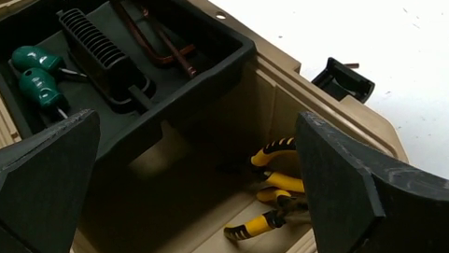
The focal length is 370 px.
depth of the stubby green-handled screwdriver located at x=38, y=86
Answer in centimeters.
36.7
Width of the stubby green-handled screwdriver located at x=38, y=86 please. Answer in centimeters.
2.6
